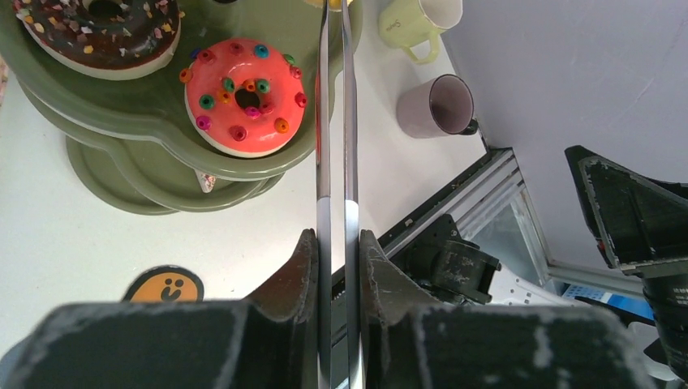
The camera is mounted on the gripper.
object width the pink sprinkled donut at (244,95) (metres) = 0.06
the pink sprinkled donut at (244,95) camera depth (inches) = 8
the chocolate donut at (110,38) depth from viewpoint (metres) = 0.17
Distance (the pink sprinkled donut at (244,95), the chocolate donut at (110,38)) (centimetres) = 7
